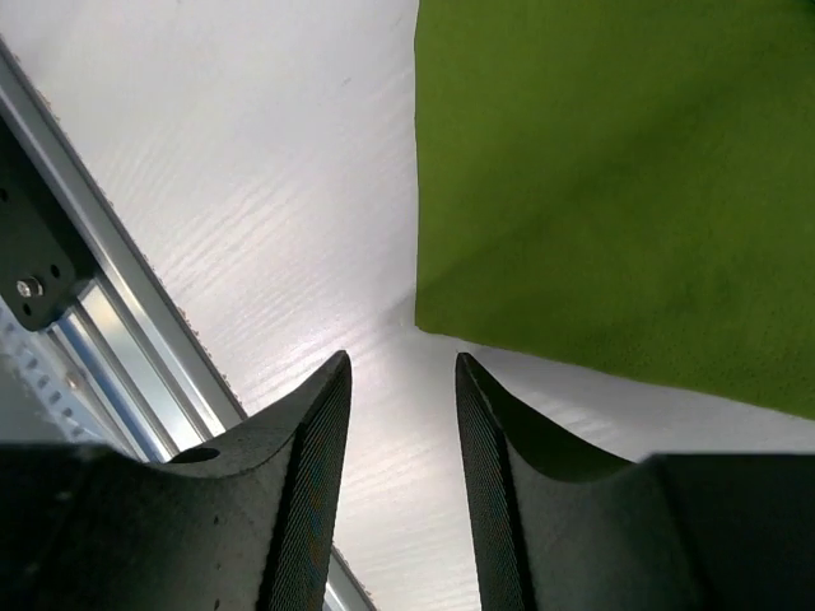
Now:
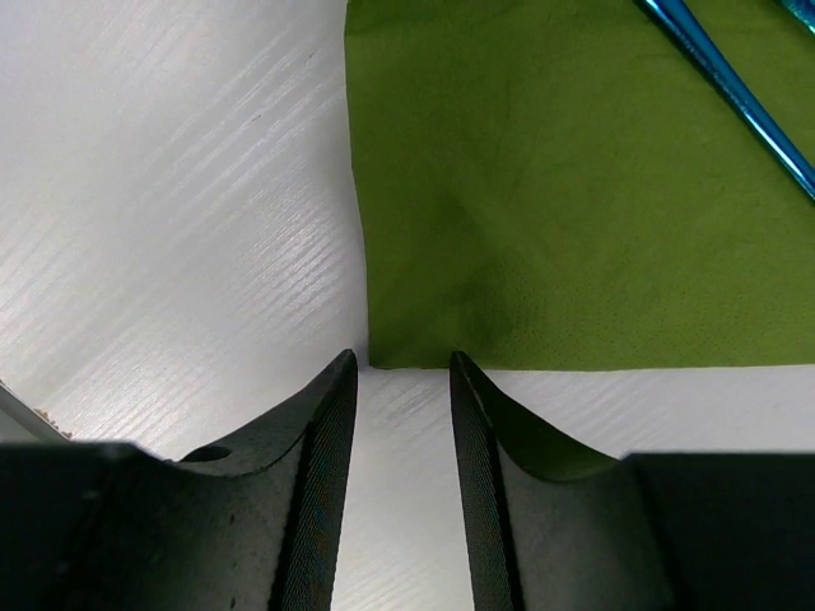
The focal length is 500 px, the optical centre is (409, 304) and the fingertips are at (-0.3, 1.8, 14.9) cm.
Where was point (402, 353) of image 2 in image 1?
[444, 320]
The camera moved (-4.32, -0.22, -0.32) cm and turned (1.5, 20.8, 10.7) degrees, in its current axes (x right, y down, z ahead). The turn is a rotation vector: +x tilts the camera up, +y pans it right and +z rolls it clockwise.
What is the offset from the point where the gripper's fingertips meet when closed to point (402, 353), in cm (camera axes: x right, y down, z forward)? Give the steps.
Match in image 1: (444, 320)
Lens distortion: small
Corrected for the turn = (444, 320) rotated by (-1.5, -20.8, -10.7) degrees = (263, 345)
Disparity in x = 263 - 402 = -139 px
Pixels from centre = 263 - 409 = -146 px
Depth = (focal length · move right - pixels from centre · move ahead) / disparity = (500 · (-4.32) - (-146) · (-0.32)) / (-139) = (-2160 - 46.72) / (-139) = -2206.72 / (-139) = 15.9 cm
Right of the camera = (x - centre x) · depth / focal length = (402 - 409) · 15.9 / 500 = -0.2 cm
Down from the camera = (y - centre y) · depth / focal length = (353 - 304) · 15.9 / 500 = 1.6 cm
From the fingertips = (right, down, depth) - fingertips = (-0.2, 1.6, 15.9) - (-0.3, 1.8, 14.9) = (0.1, -0.2, 1.0) cm
Is that point where the fingertips would close? maybe
